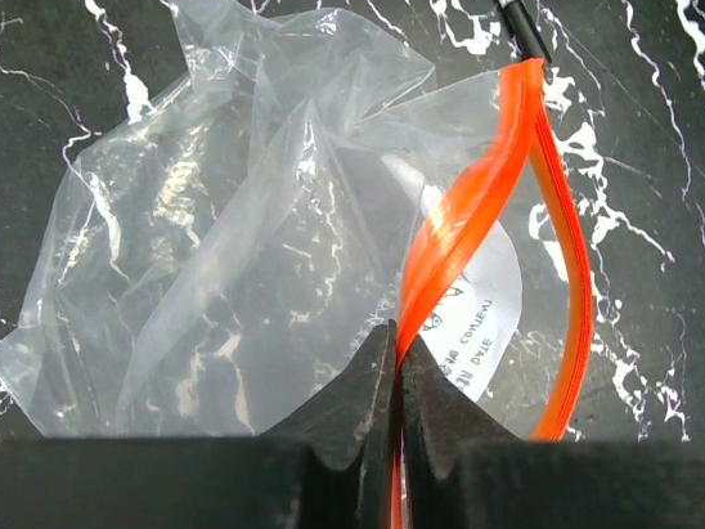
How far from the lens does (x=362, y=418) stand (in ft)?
0.29

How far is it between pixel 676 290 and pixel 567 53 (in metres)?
0.15

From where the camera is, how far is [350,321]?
304 mm

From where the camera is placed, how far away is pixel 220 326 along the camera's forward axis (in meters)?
0.30

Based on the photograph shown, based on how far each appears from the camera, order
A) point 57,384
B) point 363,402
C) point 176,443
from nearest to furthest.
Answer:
point 176,443
point 363,402
point 57,384

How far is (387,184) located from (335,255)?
49 mm

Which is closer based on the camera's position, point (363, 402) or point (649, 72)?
point (363, 402)

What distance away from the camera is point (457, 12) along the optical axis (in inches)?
12.35

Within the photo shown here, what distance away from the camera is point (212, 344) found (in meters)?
0.30

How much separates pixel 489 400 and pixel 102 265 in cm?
22.0

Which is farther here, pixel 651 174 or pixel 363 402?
pixel 651 174

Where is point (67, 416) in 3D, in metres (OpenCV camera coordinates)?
(-0.146, 0.079, 0.299)

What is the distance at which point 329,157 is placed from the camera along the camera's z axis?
0.31 metres

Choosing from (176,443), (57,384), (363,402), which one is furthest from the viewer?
(57,384)

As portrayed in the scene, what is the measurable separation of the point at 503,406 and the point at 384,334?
0.19 m

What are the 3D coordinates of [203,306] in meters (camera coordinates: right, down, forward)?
(-0.078, 0.023, 0.303)

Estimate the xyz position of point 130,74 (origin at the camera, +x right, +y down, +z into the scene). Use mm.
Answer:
(-117, -101, 309)

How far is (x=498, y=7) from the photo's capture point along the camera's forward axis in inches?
12.37

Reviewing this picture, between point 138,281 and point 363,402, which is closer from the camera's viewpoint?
point 363,402

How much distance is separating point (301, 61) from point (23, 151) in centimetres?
15.3

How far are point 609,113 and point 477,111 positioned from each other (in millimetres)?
78

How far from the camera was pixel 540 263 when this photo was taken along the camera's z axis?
0.31 meters

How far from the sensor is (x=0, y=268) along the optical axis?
0.993 feet
